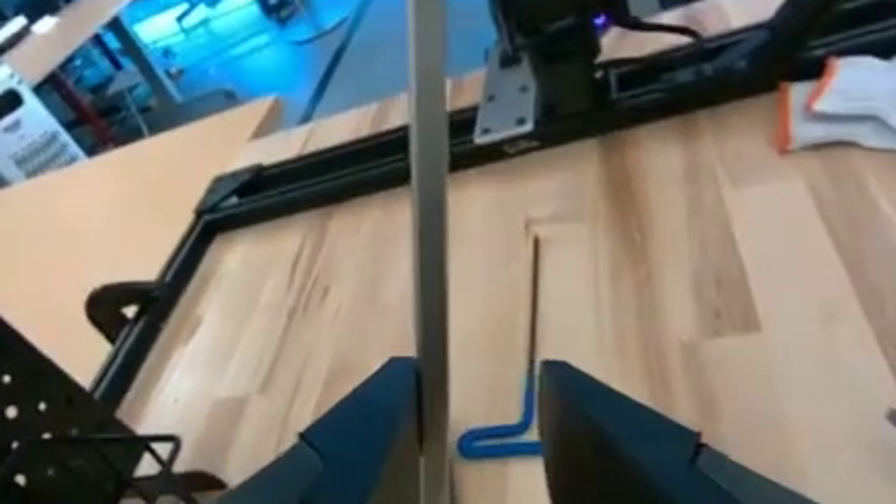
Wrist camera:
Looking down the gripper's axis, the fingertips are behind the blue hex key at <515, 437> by 204 mm.
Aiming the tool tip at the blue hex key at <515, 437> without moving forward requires 39 mm to the right and 145 mm down.
